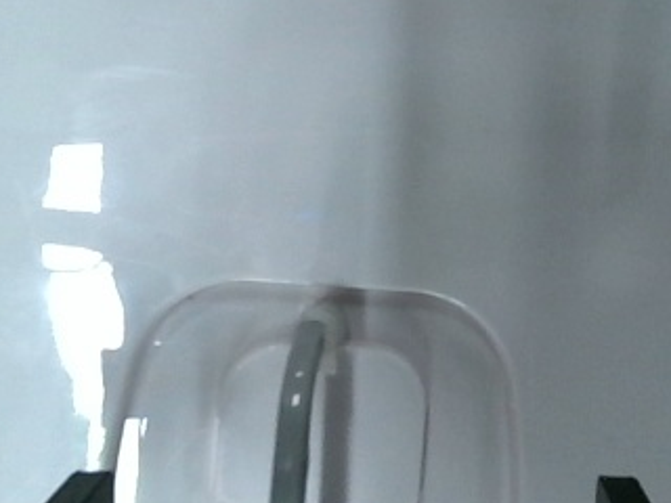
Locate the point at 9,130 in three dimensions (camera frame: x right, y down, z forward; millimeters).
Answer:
(-74, -28, 190)

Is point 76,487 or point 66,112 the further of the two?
point 66,112

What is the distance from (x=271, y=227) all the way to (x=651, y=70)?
0.100m

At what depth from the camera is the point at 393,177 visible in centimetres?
19.4

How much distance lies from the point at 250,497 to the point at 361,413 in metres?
0.033

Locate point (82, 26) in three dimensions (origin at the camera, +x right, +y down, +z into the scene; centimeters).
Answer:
(-5.8, -5.2, 18.8)

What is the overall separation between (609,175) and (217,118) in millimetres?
96

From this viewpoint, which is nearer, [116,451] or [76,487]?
[76,487]

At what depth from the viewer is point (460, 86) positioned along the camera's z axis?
0.192 m

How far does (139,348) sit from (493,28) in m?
0.113

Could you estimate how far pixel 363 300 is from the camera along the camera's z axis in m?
0.196

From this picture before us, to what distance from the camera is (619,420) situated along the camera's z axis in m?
0.200

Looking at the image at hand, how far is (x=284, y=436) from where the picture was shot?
0.194m

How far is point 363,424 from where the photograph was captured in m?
0.198

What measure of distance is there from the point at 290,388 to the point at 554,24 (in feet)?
0.354

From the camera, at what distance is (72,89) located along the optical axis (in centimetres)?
19.0

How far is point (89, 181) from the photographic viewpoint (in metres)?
0.191

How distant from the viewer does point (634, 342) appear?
19.8cm

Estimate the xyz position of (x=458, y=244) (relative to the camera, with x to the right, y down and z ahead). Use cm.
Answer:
(3.0, -0.2, 19.5)

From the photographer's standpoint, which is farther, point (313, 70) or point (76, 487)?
point (313, 70)

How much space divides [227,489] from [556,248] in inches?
3.84
